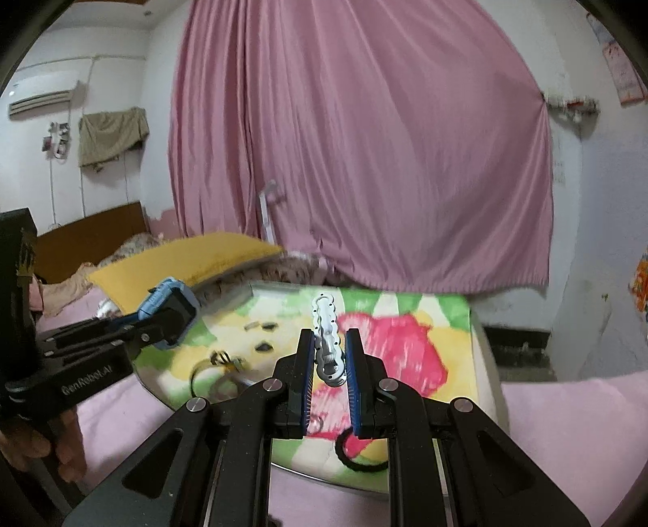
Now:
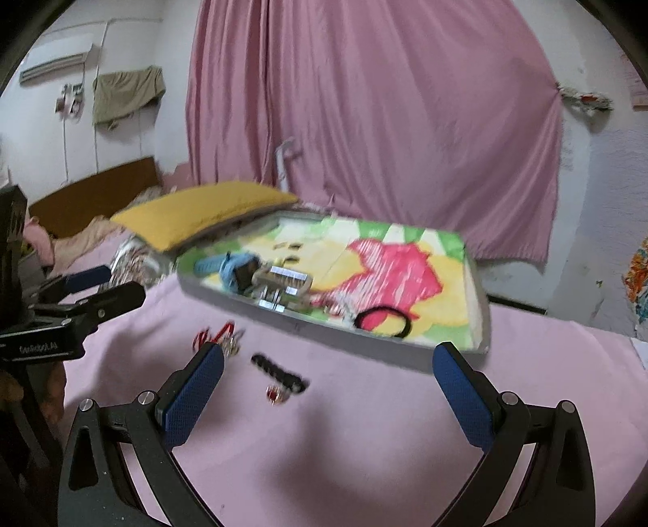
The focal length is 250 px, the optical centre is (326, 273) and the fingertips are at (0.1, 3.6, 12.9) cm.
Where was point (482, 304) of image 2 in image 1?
[494, 387]
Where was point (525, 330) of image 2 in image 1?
[547, 406]
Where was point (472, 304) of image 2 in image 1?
[483, 390]
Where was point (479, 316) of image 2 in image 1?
[492, 404]
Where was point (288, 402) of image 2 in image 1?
out of view
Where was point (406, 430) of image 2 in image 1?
out of view
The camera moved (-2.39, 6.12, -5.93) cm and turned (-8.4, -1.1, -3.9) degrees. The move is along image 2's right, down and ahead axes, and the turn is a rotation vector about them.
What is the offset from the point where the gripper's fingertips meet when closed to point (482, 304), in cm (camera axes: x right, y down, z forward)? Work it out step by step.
Same point in image 1: (494, 387)
Lens distortion: too large to triangulate
Depth by eye ≈ 21.6 cm
Right of the camera ≈ 15.9 cm
Down from the camera ≈ 3.2 cm
From the fingertips = (right, down, depth) - fingertips = (15.9, 3.2, 21.6) - (0.1, 3.6, 12.9) = (15.8, -0.4, 8.7) cm
Between the fingers? no
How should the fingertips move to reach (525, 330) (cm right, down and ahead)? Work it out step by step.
Same point in image 1: (547, 406)
Lens distortion: too large to triangulate
Depth by eye ≈ 21.6 cm
Right of the camera ≈ 23.3 cm
Down from the camera ≈ 6.7 cm
From the fingertips = (right, down, depth) - fingertips = (23.3, 6.7, 21.6) - (0.1, 3.6, 12.9) = (23.2, 3.1, 8.7) cm
Between the fingers? no
